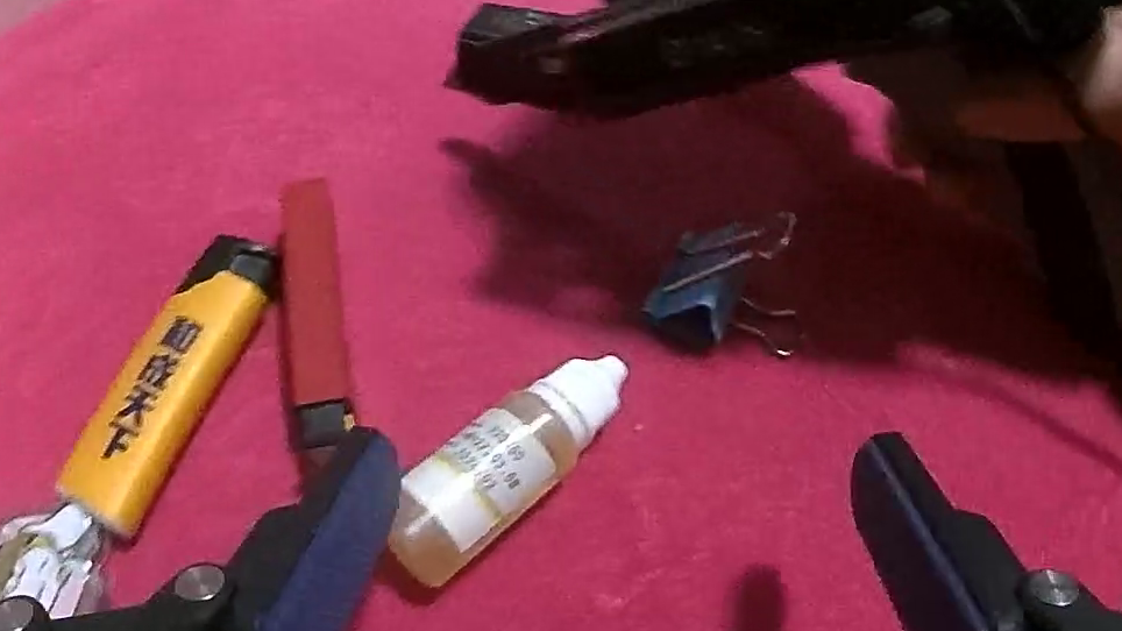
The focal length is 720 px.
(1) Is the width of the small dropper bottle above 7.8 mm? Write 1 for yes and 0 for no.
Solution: 1
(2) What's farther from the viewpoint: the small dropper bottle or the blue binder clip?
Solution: the blue binder clip
